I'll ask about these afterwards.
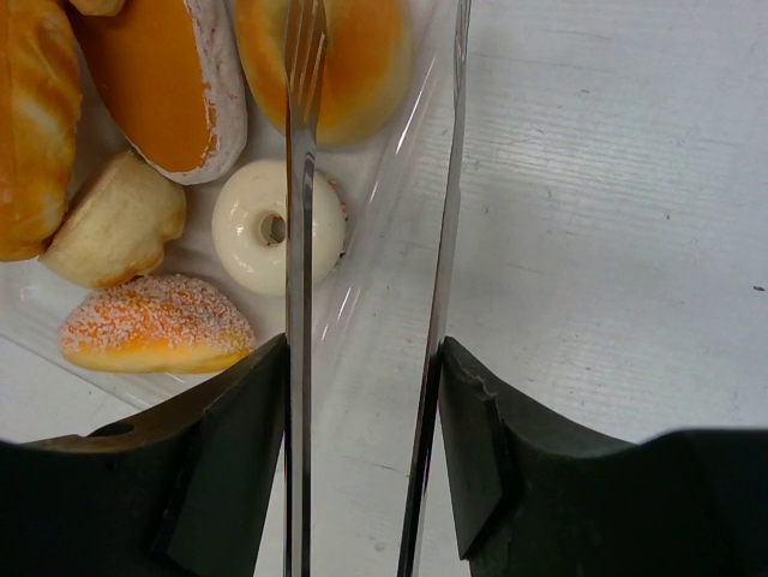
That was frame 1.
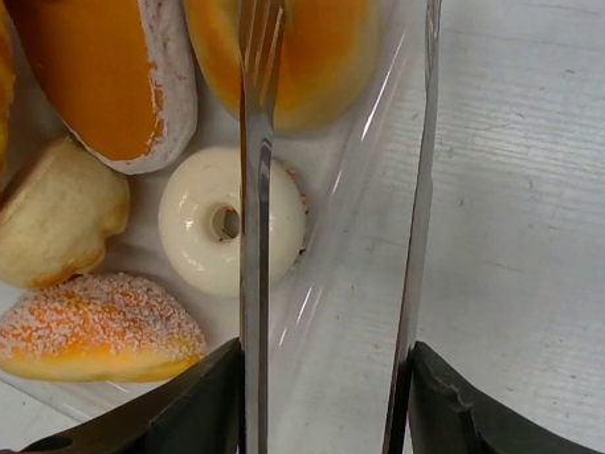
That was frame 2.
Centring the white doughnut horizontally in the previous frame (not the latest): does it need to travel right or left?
Right
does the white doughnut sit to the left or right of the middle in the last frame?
Left
